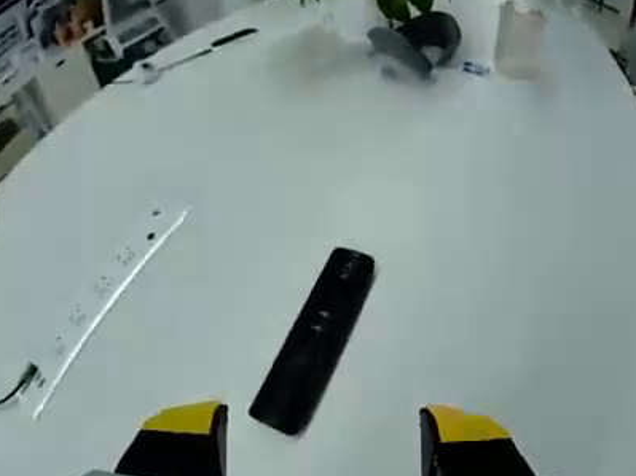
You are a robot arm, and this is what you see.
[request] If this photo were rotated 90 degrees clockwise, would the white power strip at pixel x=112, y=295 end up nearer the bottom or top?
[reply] Top.
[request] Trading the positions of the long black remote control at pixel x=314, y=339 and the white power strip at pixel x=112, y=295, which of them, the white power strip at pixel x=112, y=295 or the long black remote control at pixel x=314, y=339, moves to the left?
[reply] The long black remote control.
